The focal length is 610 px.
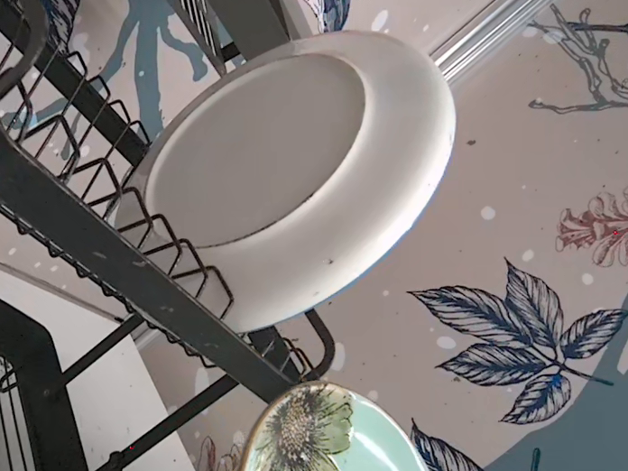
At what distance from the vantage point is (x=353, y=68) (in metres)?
0.353

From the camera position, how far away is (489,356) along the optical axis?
0.798m

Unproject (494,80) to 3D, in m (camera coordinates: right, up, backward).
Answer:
(0.217, 0.183, -0.924)

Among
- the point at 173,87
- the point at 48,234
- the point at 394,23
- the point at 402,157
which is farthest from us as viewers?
the point at 394,23

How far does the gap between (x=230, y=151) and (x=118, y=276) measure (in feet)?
0.485

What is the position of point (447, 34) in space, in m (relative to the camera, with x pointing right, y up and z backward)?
(0.158, 0.244, -0.927)

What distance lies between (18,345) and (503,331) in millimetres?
564

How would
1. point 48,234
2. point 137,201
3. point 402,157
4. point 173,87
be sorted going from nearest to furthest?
1. point 48,234
2. point 402,157
3. point 137,201
4. point 173,87

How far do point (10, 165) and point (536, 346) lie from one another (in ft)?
2.329

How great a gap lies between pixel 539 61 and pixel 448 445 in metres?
0.470

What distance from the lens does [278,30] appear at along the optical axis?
49.3cm

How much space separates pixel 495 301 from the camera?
81.8cm

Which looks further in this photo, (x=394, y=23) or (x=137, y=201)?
(x=394, y=23)

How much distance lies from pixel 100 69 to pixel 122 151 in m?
0.236

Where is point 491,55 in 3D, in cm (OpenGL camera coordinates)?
(21.5, 21.7, -94.1)

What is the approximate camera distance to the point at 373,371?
0.831 meters

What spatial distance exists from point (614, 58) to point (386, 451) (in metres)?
0.660

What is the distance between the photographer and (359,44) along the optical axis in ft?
1.214

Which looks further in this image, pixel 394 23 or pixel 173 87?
pixel 394 23

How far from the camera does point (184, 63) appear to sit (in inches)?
27.22

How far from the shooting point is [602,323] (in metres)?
0.779

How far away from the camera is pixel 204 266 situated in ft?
0.991
